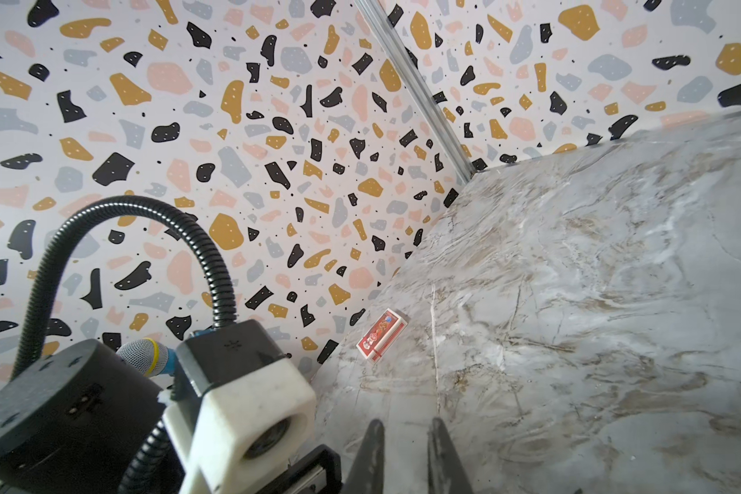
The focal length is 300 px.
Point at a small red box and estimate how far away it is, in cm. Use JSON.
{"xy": [384, 332], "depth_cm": 52.6}
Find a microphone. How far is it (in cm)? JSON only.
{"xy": [144, 354], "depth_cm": 39.6}
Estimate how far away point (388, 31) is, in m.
0.689
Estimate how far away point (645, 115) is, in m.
0.494
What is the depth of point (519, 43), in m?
0.539
